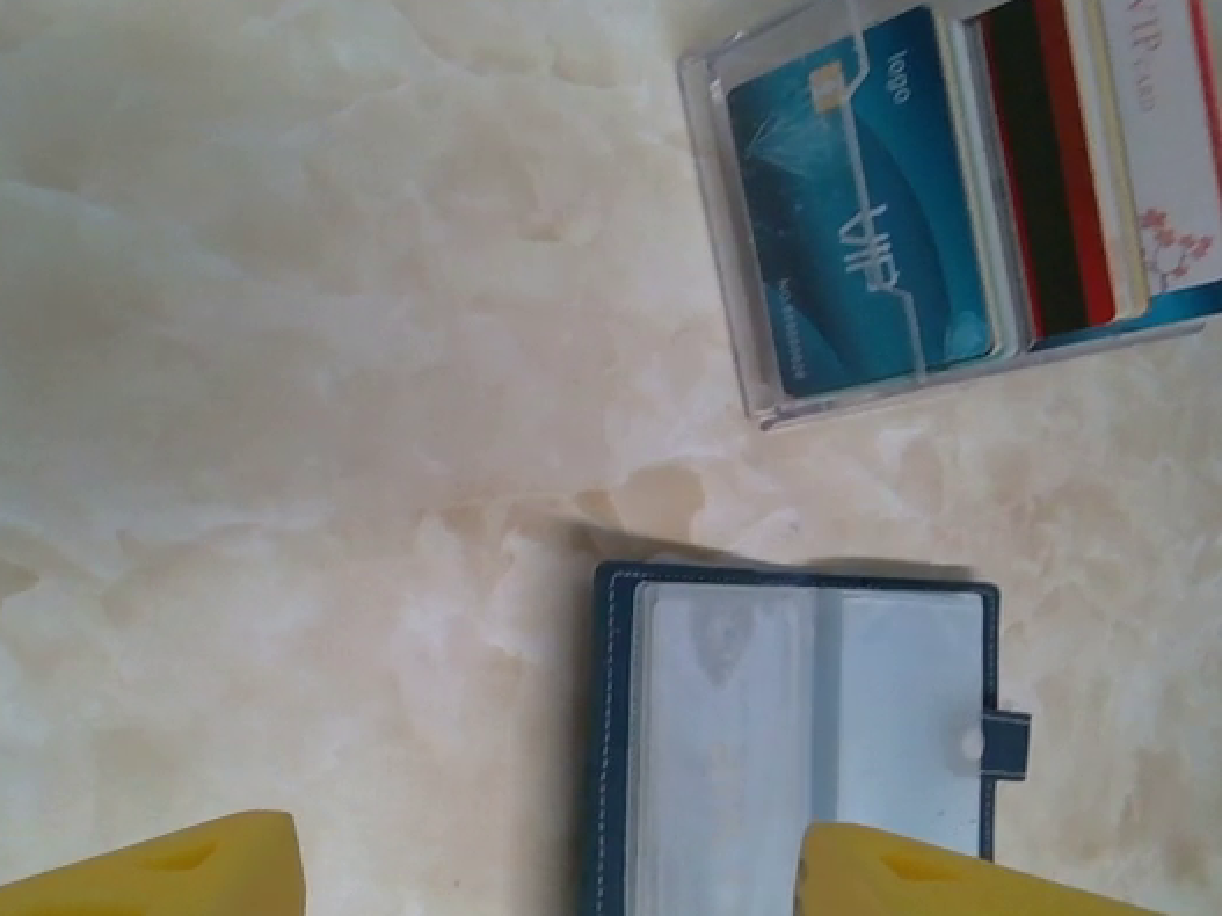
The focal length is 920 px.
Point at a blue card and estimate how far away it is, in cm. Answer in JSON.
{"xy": [845, 133], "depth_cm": 23.3}
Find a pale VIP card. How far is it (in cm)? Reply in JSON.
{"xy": [1169, 75], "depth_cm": 23.8}
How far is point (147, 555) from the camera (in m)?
0.185
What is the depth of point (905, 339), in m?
0.232
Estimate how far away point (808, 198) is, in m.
0.240
